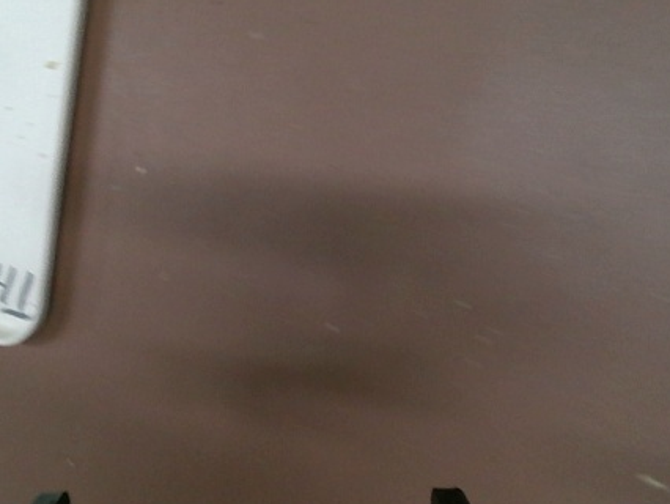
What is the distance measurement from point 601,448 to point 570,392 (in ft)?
0.09

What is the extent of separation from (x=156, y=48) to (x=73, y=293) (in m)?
0.15

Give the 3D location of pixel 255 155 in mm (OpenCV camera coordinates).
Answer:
(-41, -49, 309)

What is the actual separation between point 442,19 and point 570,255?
0.12m

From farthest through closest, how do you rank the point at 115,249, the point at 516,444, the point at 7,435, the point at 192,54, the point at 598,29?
the point at 7,435 > the point at 115,249 > the point at 192,54 > the point at 516,444 > the point at 598,29

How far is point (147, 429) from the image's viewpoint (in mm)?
346

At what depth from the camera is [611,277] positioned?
271 mm

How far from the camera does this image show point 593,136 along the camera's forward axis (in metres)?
0.27

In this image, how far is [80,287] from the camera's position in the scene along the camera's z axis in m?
0.35

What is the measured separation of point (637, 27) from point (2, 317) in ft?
1.21

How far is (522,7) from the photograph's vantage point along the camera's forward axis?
0.883 feet

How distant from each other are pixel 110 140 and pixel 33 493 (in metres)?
0.23

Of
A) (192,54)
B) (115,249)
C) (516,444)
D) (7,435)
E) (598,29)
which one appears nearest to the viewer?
(598,29)

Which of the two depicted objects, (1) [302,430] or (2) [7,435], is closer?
(1) [302,430]

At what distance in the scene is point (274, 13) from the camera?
299 millimetres

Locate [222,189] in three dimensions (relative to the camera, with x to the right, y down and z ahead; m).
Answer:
(-0.059, -0.032, 0.316)

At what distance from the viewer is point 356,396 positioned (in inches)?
12.14

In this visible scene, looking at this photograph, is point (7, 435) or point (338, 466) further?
point (7, 435)

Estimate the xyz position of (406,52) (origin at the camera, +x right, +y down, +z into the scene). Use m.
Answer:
(0.032, -0.091, 0.284)

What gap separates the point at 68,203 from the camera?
0.34 m

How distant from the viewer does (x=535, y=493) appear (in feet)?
0.95

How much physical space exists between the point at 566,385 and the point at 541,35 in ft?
0.51

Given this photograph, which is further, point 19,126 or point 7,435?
point 7,435
